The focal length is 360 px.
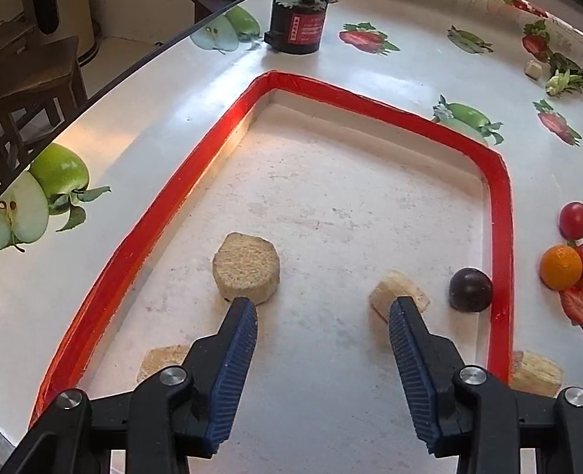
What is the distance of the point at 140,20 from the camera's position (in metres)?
1.57

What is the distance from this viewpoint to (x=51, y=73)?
764 millimetres

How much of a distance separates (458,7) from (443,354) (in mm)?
627

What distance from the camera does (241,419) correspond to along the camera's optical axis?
15.9cm

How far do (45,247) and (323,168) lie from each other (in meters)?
0.20

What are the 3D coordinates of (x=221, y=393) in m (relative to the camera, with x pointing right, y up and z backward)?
(-0.017, -0.037, -0.080)

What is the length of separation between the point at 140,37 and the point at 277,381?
6.739 feet

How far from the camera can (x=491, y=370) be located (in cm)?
16.9

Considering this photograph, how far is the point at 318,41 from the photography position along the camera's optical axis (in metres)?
0.35

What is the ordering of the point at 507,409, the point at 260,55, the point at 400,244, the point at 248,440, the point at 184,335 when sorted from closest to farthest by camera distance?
the point at 507,409 < the point at 248,440 < the point at 184,335 < the point at 400,244 < the point at 260,55

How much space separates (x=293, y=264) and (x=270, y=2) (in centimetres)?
34.3

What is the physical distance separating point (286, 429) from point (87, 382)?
0.340 feet

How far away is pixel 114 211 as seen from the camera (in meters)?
0.22

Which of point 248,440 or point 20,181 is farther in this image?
point 20,181

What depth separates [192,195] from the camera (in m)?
0.23

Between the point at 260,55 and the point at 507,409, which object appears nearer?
the point at 507,409

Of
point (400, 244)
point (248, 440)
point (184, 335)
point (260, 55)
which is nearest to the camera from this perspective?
point (248, 440)

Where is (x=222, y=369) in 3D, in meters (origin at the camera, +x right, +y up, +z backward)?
(-0.017, -0.033, -0.085)

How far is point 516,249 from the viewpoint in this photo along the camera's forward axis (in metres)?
0.24

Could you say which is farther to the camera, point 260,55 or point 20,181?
point 260,55

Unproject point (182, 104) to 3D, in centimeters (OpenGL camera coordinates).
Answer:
(-9.2, 10.8, -27.9)

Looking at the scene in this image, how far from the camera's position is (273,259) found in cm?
18.1

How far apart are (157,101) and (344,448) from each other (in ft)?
0.90
